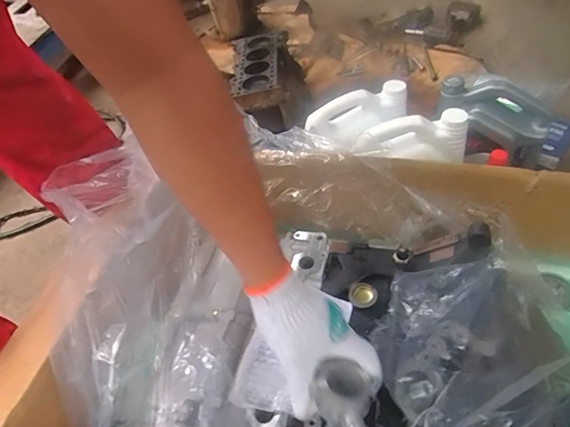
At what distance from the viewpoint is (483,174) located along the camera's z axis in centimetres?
56.8

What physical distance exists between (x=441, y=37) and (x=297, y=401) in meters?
1.438

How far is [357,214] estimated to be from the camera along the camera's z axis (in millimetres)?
653

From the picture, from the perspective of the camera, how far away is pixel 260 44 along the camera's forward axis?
1174 millimetres

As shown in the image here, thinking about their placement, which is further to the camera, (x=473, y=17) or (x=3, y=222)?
(x=473, y=17)

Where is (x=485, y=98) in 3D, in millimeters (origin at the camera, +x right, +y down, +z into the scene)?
(417, -238, 810)

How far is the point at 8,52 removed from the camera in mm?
540

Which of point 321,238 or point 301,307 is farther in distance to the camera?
point 321,238

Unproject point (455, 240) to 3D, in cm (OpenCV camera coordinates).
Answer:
(24.5, 3.9, 56.3)

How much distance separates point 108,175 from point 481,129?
0.722 metres

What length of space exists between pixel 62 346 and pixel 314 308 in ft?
0.874

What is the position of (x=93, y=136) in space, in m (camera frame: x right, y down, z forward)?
(-0.305, -0.124, 0.674)

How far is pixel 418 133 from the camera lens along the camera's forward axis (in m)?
0.748

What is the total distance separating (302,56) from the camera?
1501mm

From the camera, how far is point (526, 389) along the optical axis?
0.439 metres

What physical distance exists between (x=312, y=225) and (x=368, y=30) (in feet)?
4.036

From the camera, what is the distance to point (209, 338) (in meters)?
0.592

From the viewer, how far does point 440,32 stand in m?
1.446

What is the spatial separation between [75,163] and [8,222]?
60.4 cm

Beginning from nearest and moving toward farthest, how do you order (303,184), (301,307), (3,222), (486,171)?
(301,307) → (486,171) → (303,184) → (3,222)

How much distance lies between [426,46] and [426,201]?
1112 millimetres

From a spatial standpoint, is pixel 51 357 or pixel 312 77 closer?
pixel 51 357

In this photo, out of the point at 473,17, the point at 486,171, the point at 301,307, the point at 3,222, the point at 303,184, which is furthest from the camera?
the point at 473,17
